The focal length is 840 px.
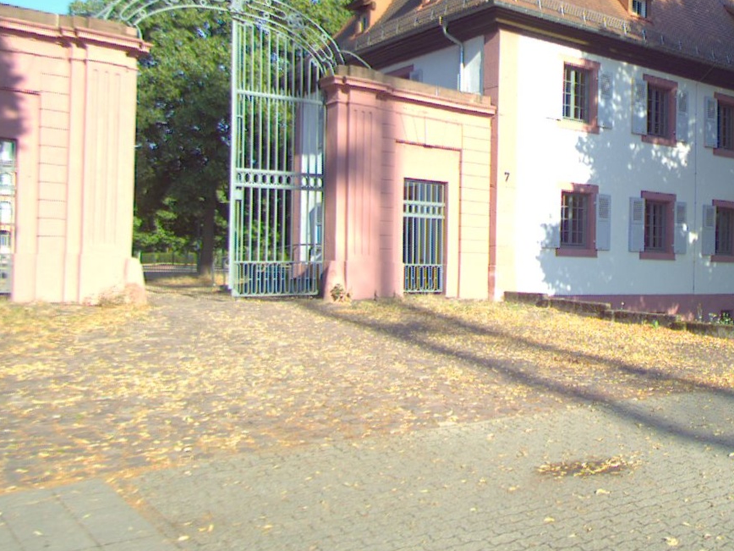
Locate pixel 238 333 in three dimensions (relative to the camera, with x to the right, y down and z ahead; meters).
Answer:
(-1.67, 0.74, 11.92)

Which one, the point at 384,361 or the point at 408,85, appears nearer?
the point at 384,361

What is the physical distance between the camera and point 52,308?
13579 millimetres

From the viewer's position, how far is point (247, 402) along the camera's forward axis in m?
7.67

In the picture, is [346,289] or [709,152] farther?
[709,152]

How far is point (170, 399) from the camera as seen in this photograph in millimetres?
7698

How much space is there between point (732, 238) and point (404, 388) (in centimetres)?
1822

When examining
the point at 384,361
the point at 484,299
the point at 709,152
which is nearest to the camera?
the point at 384,361

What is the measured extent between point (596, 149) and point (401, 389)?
44.6ft

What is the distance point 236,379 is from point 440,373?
208 centimetres

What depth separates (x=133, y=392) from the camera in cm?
804

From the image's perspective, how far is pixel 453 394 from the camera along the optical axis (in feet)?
26.1

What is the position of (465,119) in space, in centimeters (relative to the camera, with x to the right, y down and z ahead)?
(220, -331, 1845)

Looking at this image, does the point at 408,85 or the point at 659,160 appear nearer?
the point at 408,85

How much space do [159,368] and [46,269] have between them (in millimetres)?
6101

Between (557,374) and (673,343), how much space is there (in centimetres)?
428

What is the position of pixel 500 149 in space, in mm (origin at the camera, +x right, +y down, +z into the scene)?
(3002, -2720, 18601)

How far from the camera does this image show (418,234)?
70.3 ft

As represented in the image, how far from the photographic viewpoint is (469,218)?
18.5 meters

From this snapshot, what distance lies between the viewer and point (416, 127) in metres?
17.8

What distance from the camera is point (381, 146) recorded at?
57.1ft

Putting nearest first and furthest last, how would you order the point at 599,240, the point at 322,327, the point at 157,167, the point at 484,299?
1. the point at 322,327
2. the point at 484,299
3. the point at 599,240
4. the point at 157,167

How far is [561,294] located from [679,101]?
655cm
